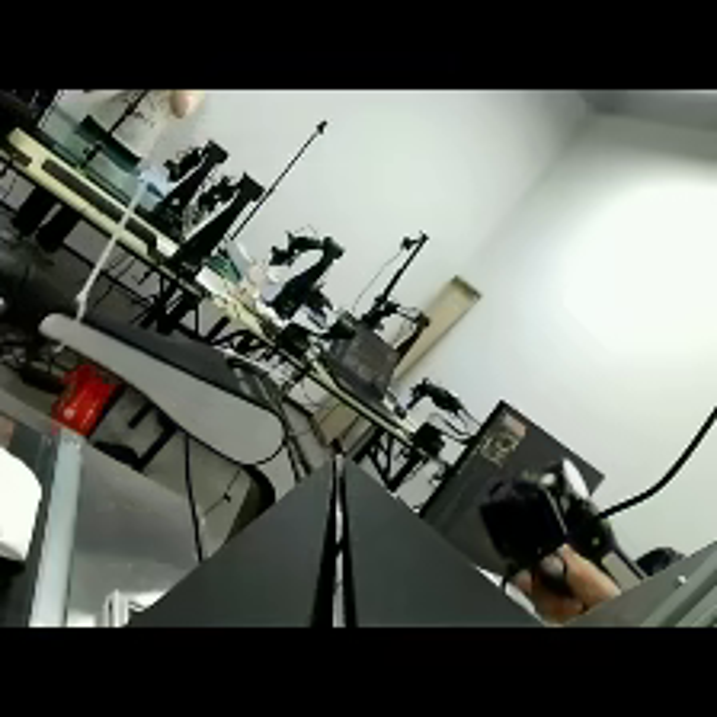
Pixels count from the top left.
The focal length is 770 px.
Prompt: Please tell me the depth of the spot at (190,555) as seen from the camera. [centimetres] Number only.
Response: 120.2

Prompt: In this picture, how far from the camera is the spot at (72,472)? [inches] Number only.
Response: 43.9

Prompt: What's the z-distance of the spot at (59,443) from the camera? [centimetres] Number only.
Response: 115.5

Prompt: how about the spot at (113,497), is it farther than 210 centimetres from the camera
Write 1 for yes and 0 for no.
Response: 0

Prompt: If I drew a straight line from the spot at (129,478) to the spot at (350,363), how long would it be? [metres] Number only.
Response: 2.768

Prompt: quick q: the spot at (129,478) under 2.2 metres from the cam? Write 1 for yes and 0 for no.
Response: 1

